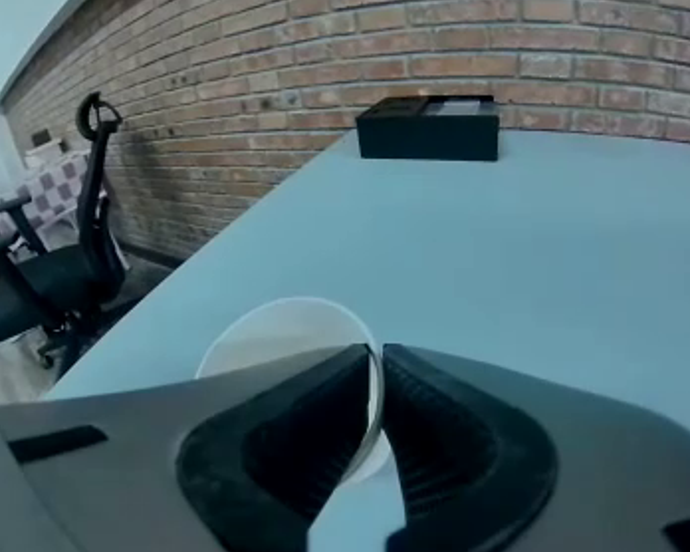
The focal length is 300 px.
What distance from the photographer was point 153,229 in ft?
5.04

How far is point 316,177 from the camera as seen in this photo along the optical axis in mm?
502

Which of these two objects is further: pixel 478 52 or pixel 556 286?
pixel 478 52

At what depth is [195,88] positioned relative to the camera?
81.9 centimetres

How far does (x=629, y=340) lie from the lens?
190 mm

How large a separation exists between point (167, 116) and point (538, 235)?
124.5cm

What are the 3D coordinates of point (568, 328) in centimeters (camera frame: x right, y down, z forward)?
(18.3, 5.3, 21.6)

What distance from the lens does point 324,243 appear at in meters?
0.36

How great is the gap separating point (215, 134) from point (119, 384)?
2.989 ft

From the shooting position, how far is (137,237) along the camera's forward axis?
1708 mm

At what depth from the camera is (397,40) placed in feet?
1.70

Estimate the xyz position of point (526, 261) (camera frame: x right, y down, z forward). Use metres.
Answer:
(0.185, -0.008, 0.277)

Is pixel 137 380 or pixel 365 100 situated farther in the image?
pixel 365 100

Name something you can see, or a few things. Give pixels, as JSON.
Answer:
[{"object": "cup", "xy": [278, 340]}]

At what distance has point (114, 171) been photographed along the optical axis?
138.3 cm

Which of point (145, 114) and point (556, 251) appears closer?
point (556, 251)

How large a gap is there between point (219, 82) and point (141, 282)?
1328 mm

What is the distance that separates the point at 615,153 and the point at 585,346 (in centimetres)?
45.9
